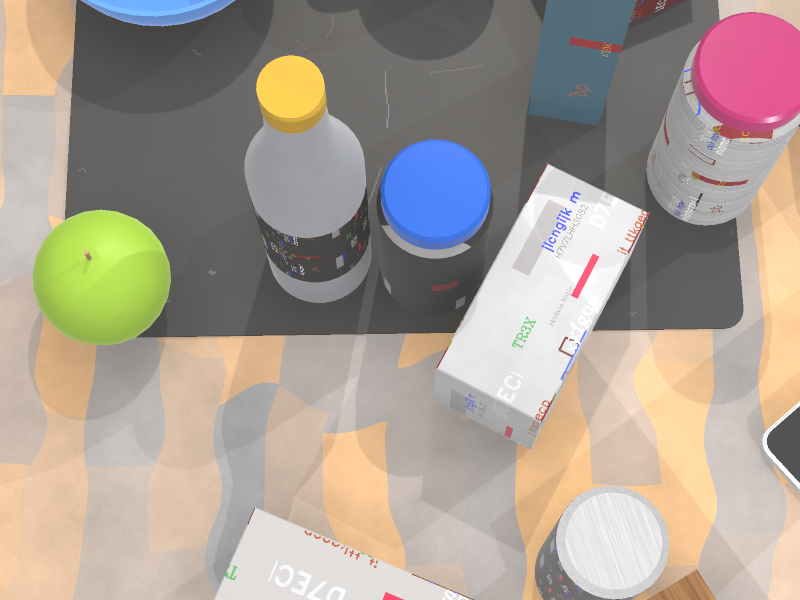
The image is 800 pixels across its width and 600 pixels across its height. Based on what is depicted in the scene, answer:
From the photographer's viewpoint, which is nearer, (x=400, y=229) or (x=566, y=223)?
(x=400, y=229)

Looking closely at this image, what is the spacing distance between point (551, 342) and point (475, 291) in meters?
0.088

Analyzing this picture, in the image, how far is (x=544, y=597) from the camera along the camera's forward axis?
814mm

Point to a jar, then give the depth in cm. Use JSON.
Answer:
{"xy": [434, 225], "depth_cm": 75.2}

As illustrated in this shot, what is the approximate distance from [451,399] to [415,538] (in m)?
0.080

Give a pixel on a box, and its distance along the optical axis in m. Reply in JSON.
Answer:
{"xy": [537, 306], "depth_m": 0.796}

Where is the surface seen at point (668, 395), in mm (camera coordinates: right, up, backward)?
(153, -54, -859)

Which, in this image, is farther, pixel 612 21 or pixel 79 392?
pixel 79 392

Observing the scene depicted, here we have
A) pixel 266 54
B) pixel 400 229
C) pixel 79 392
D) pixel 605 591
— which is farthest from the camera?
pixel 266 54

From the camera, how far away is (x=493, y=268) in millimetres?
802

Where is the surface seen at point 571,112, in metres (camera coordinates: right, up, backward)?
(0.102, 0.111, -0.893)

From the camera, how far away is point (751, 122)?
29.32 inches

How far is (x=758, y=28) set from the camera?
2.484ft

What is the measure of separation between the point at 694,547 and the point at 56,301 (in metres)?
0.374

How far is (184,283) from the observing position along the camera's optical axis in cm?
87.8

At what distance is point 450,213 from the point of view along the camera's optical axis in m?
0.754

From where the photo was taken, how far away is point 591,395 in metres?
0.859

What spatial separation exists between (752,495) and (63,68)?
18.89 inches

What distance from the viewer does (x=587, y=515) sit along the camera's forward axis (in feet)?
2.315
